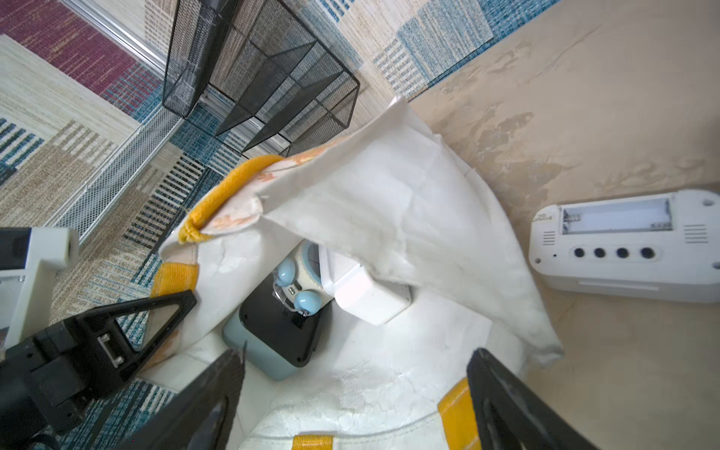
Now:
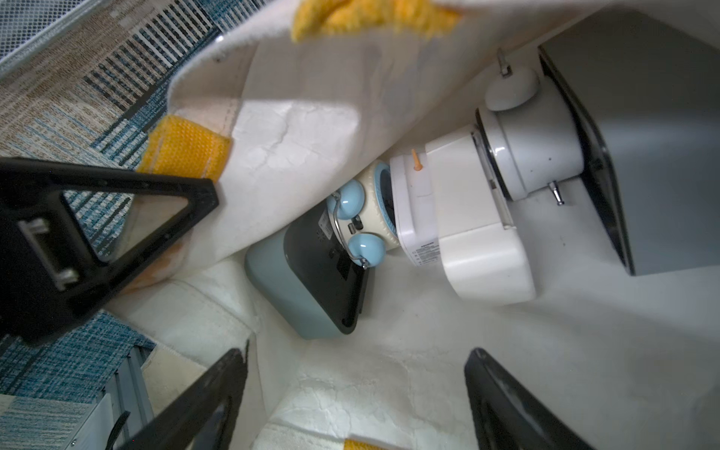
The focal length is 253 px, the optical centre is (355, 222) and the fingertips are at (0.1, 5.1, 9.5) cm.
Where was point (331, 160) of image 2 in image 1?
[255, 258]
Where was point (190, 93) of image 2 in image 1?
[170, 251]
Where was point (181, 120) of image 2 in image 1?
[169, 263]
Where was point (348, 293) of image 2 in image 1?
[306, 338]
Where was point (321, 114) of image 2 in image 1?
[239, 238]
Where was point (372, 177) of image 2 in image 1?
[301, 252]
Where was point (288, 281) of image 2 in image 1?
[248, 337]
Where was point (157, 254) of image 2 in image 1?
[163, 339]
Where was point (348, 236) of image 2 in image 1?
[292, 297]
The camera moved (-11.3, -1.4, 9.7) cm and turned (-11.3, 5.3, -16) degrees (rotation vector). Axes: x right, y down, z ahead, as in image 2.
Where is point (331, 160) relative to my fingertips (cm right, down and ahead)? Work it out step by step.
In image 1: (255, 258)
Lens distortion: small
Corrected for the turn = (255, 258) rotated by (11.3, -5.3, 16) degrees = (227, 175)
Disparity in x = 227 − 331 = -104 px
Pixels from centre = 227 − 355 = -128 px
Depth = (focal length × move right − pixels from centre × move ahead) ÷ disparity = (253 × (-11.3) − (-128) × 9.7) ÷ (-104) = (-2858.9 − (-1241.6)) ÷ (-104) = -1617.3 ÷ (-104) = 15.6 cm
Right of the camera ≈ -1.5 cm
Down from the camera ≈ -3.6 cm
Offset = (right, down, depth) − fingertips = (-1.5, -3.6, 15.6) − (0.1, 5.1, 9.5) = (-1.6, -8.7, 6.1) cm
Would closing now pinch that exact spot? no
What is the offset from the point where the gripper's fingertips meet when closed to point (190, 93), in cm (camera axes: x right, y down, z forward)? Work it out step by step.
In image 1: (170, 251)
Lens distortion: small
Corrected for the turn = (170, 251) rotated by (11.3, -5.3, 16) degrees = (134, 141)
Disparity in x = 134 − 190 = -56 px
Pixels from centre = 134 − 355 = -221 px
Depth = (focal length × move right − pixels from centre × move ahead) ÷ disparity = (253 × (-11.3) − (-221) × 9.7) ÷ (-56) = (-2858.9 − (-2143.7)) ÷ (-56) = -715.2 ÷ (-56) = 12.8 cm
Right of the camera ≈ -8.4 cm
Down from the camera ≈ -6.1 cm
Offset = (right, down, depth) − fingertips = (-8.4, -6.1, 12.8) − (0.1, 5.1, 9.5) = (-8.5, -11.2, 3.3) cm
Would closing now pinch that exact spot? no
